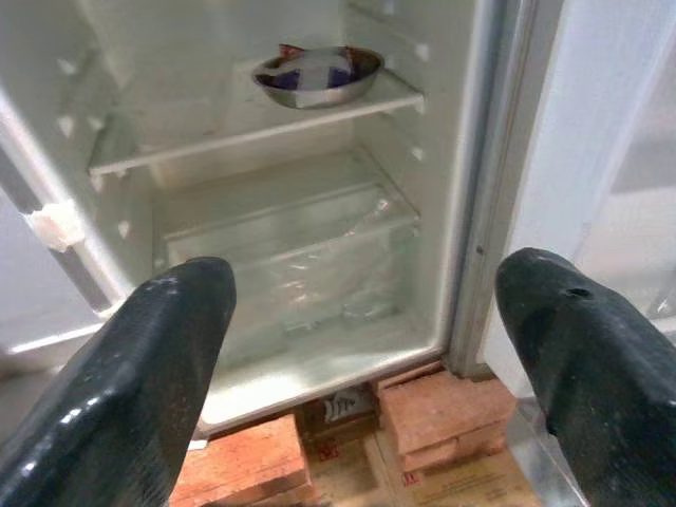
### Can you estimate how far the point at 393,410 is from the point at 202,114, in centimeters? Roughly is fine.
They're about 53 cm apart.

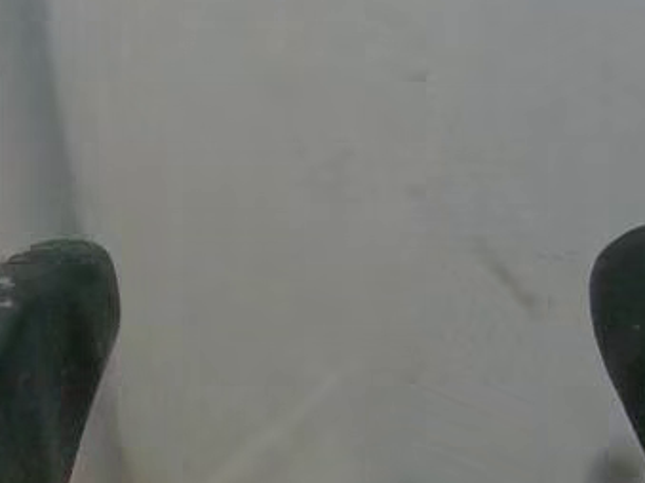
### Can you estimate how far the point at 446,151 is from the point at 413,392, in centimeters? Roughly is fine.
They're about 11 cm apart.

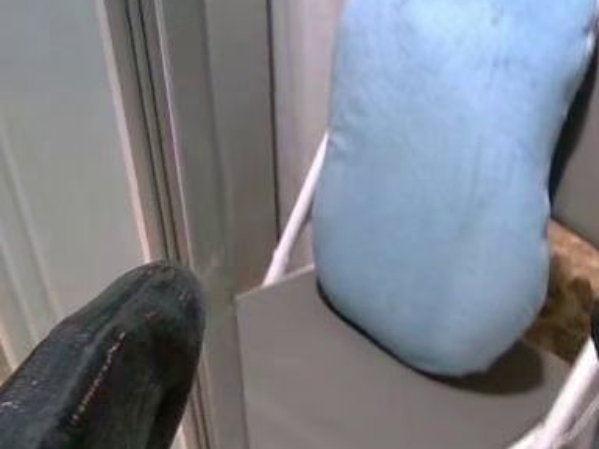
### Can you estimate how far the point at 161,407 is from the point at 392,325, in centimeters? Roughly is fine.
They're about 57 cm apart.

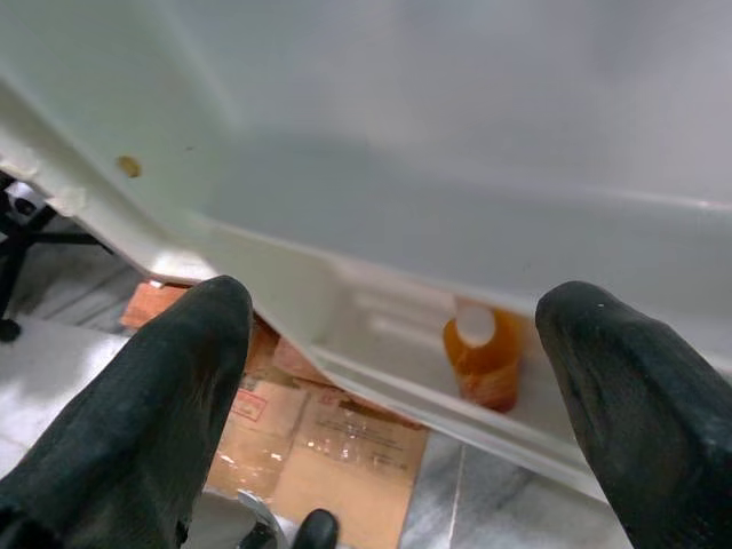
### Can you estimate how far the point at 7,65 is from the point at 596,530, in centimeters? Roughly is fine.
They're about 77 cm apart.

